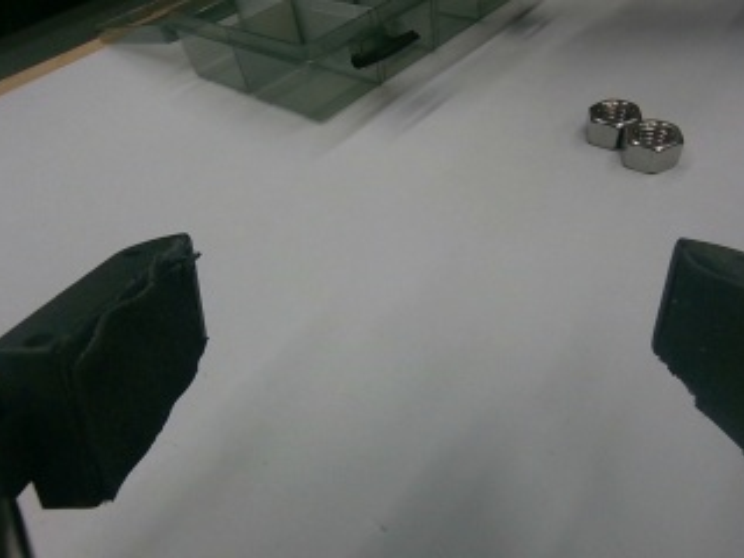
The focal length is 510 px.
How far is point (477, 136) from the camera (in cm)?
24.3
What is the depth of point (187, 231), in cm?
22.1
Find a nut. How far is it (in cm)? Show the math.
Pixel: (652, 136)
Opposite edges: (623, 142), (680, 150)
Apparent size = √((680 - 623)² + (150 - 142)²) = 58 px
Real size ≈ 2.2 cm
Distance from the camera = focal length · real size / apparent size = 510 · 2.2 / 58 = 19.3 cm
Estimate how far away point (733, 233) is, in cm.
17.8
